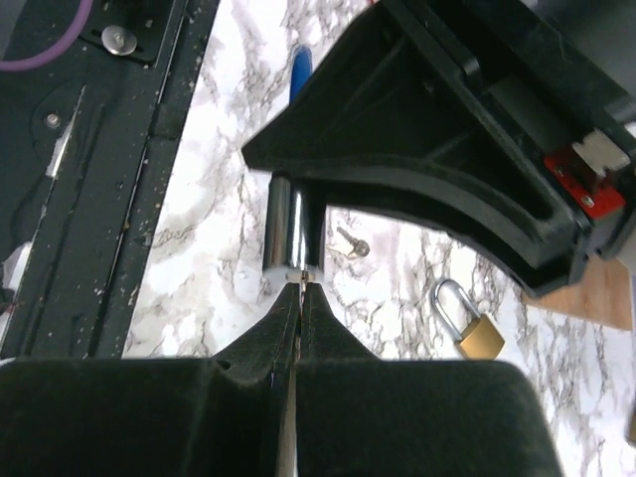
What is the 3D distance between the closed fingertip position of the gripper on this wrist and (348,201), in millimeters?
43

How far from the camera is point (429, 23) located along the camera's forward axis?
11.4cm

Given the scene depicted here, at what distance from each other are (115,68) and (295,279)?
1.125 ft

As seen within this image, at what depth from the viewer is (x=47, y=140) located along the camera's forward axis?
0.333 meters

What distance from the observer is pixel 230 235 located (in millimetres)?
383

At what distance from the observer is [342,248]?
0.429 meters

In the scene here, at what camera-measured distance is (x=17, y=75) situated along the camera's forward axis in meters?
0.333

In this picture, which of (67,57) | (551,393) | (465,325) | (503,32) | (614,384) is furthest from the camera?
(614,384)

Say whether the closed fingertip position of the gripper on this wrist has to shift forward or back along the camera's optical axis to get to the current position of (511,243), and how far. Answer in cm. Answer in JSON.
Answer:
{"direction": "back", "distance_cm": 4.9}

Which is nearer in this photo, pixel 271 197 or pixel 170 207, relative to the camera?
pixel 271 197

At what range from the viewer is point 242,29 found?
43.3 cm

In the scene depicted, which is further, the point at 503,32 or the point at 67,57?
the point at 67,57

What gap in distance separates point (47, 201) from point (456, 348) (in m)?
0.448

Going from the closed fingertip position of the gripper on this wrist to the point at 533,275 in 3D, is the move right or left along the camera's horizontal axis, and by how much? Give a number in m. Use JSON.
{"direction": "right", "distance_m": 0.075}

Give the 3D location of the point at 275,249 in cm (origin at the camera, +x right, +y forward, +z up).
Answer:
(-1.6, 14.3, -0.3)

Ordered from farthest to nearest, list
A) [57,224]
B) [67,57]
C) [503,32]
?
[67,57]
[57,224]
[503,32]

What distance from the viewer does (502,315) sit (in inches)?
19.86

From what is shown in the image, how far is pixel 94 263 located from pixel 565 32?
356 mm

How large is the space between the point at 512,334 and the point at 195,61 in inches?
19.76

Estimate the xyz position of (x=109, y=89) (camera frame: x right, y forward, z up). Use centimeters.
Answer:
(-19.8, 36.3, 14.2)

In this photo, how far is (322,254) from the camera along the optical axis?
0.480 ft

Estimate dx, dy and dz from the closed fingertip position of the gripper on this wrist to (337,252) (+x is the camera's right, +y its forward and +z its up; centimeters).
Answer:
(2.4, 27.7, 0.6)

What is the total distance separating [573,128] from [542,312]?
0.522 metres

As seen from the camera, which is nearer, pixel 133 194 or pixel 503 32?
pixel 503 32

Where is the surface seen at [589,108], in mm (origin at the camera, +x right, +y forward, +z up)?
(60, 86, 30)

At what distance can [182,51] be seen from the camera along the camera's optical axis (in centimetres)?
40.4

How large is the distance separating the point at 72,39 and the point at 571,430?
733 mm
